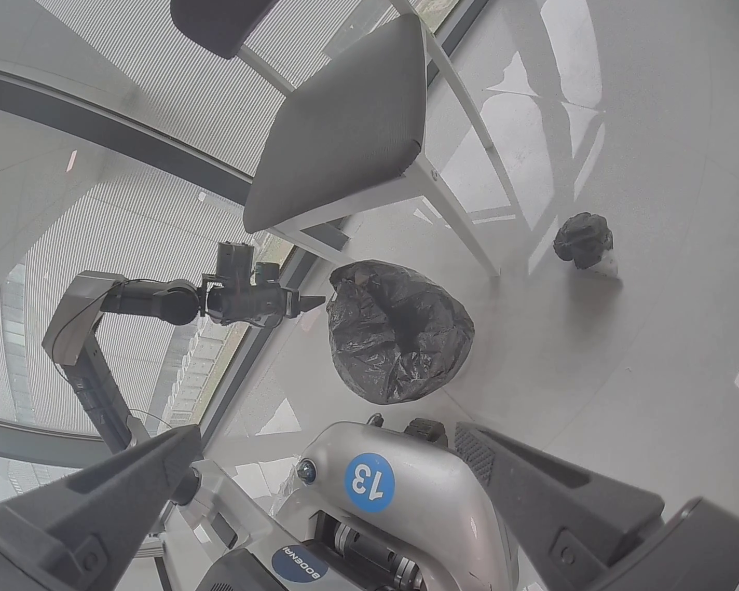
I'm trying to figure out if the point at (297, 141) or the point at (567, 331) is closer to the camera. Which?
Answer: the point at (297, 141)
Judging from the image, how far is the point at (467, 205) from the point at (161, 416)?
Answer: about 1.561 m
Is the gap between the camera and the point at (492, 357) smaller than 0.3 m?
Answer: no
